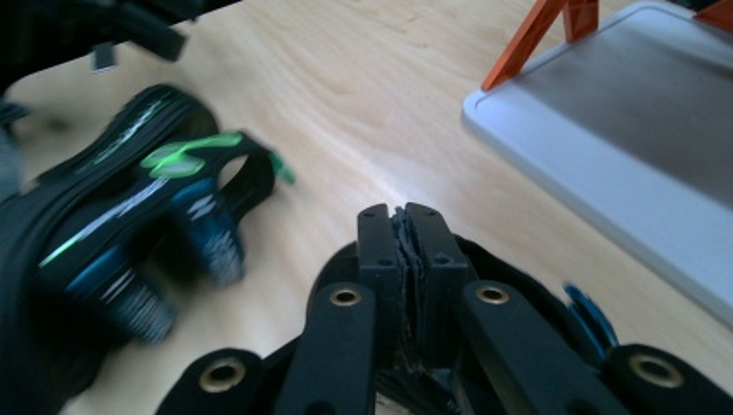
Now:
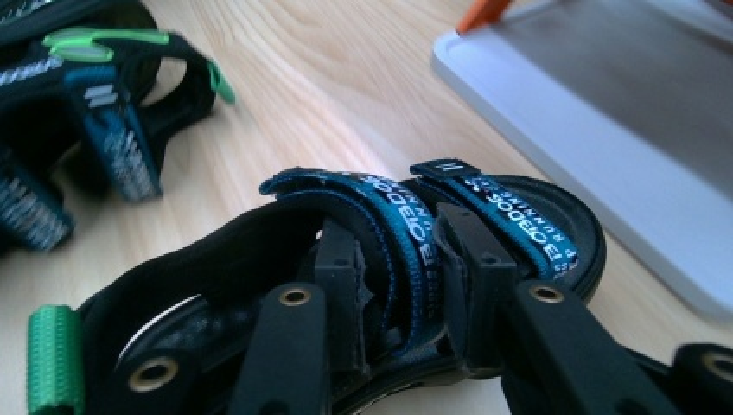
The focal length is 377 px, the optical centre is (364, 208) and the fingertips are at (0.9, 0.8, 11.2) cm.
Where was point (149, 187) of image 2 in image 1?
[236, 274]
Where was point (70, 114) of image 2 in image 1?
[174, 229]
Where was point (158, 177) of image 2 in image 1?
[241, 263]
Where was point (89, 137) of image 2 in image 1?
[191, 245]
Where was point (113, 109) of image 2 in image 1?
[211, 216]
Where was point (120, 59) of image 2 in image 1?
[209, 167]
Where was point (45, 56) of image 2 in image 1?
[149, 178]
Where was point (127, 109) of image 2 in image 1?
[222, 212]
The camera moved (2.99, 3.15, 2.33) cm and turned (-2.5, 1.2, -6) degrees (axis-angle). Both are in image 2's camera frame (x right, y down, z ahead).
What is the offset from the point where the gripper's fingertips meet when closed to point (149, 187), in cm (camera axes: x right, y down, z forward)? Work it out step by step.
Same point in image 1: (236, 274)
Lens distortion: small
With the camera's turn undone = (236, 274) rotated by (2.5, -1.2, 6) degrees = (223, 243)
Shift in x = 223 - 149 = 74 px
Pixels from centre = 223 - 364 = -141 px
Depth = (focal length × move right - pixels from centre × move ahead) / shift = (377 × 2.99 - (-141) × 2.33) / 74 = (1127.23 - (-328.53)) / 74 = 1455.76 / 74 = 19.7 cm
Right of the camera ≈ -11.4 cm
Down from the camera ≈ -1.1 cm
Offset = (right, down, depth) - fingertips = (-11.4, -1.1, 19.7) - (0.9, 0.8, 11.2) = (-12.3, -1.9, 8.5) cm
Between the fingers? no
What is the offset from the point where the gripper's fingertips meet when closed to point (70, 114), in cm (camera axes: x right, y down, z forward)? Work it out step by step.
Same point in image 1: (174, 229)
Lens distortion: small
With the camera's turn undone = (174, 229) rotated by (2.5, -1.2, 6) degrees = (164, 192)
Shift in x = 164 - 70 = 94 px
Pixels from centre = 164 - 364 = -200 px
Depth = (focal length × move right - pixels from centre × move ahead) / shift = (377 × 2.99 - (-200) × 2.33) / 94 = (1127.23 - (-466)) / 94 = 1593.23 / 94 = 16.9 cm
Right of the camera ≈ -13.4 cm
Down from the camera ≈ -4.3 cm
Offset = (right, down, depth) - fingertips = (-13.4, -4.3, 16.9) - (0.9, 0.8, 11.2) = (-14.3, -5.1, 5.7) cm
Between the fingers? no
